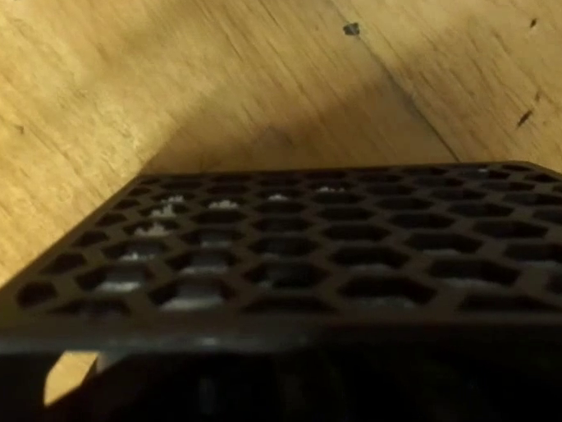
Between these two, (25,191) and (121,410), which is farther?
(25,191)

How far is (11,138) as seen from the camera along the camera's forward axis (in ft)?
0.692

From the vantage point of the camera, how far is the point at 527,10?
0.211 metres

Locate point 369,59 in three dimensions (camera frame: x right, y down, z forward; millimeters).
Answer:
(29, -51, 212)

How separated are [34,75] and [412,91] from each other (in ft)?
0.436

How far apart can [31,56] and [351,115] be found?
11.5 cm

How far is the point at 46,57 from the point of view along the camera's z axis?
0.673 ft

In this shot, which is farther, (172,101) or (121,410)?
(172,101)

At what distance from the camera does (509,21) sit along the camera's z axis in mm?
211

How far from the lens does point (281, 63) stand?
0.210 metres

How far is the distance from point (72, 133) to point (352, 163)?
0.333 ft

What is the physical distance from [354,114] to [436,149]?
3.1 centimetres

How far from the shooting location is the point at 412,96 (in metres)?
0.215

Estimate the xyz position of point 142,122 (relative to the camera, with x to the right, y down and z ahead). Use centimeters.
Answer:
(-5.0, -3.2, 21.2)

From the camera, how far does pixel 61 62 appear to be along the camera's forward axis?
0.675 feet

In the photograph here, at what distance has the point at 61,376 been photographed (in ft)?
0.748

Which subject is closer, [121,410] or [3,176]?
[121,410]
